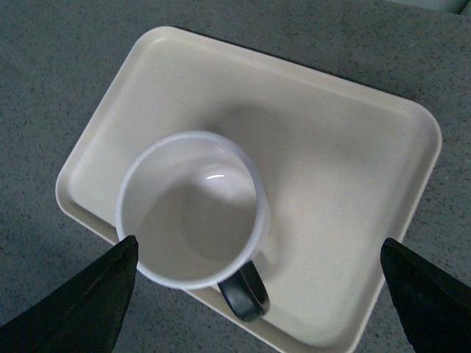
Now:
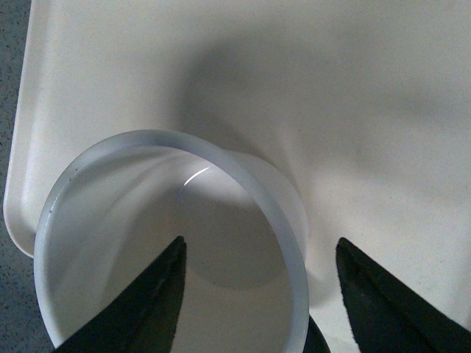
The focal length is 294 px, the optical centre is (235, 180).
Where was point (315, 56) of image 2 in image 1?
[295, 125]
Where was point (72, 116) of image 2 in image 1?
[129, 127]
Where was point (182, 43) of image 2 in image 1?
[217, 100]
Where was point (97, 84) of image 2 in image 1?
[153, 110]
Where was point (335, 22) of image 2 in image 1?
[310, 110]
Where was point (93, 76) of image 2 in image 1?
[152, 105]
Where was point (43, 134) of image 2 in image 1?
[103, 134]
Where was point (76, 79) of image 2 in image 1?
[140, 104]
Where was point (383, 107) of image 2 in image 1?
[328, 162]
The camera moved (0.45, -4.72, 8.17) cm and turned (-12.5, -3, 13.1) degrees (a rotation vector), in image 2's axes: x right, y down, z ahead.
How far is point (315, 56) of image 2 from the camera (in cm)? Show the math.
In image 1: (295, 125)
Lens distortion: small
Corrected for the turn = (295, 125) rotated by (12.5, 3, -13.1) degrees = (293, 39)
Disparity in x = 293 − 315 = -22 px
Pixels from centre = 293 − 235 = 58 px
Depth = (focal length × move right − pixels from centre × move ahead) ÷ disparity = (294 × 0.45 − 58 × 8.17) ÷ (-22) = (132.3 − 473.86) ÷ (-22) = -341.56 ÷ (-22) = 15.5 cm
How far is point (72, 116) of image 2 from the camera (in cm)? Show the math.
In image 1: (129, 127)
Lens distortion: small
Corrected for the turn = (129, 127) rotated by (12.5, 3, -13.1) degrees = (124, 85)
Disparity in x = 124 − 72 = 52 px
Pixels from centre = 124 − 235 = -111 px
Depth = (focal length × move right − pixels from centre × move ahead) ÷ disparity = (294 × 0.45 − (-111) × 8.17) ÷ 52 = (132.3 − (-906.87)) ÷ 52 = 1039.17 ÷ 52 = 20.0 cm
